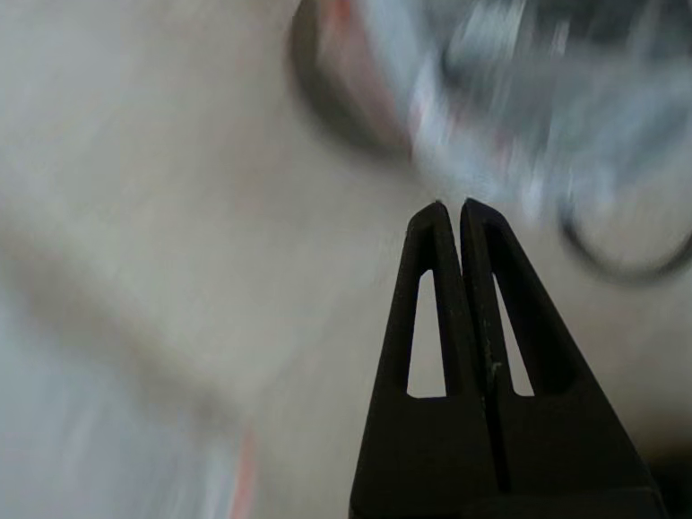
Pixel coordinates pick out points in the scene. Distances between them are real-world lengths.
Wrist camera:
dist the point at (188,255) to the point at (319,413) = 20.0 centimetres
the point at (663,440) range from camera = 68.0 centimetres
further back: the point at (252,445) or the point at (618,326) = the point at (618,326)
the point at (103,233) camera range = 52.5 centimetres
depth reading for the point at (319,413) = 59.3 centimetres
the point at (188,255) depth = 54.7 centimetres
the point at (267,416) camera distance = 57.7 centimetres
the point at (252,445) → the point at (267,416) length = 3.0 centimetres
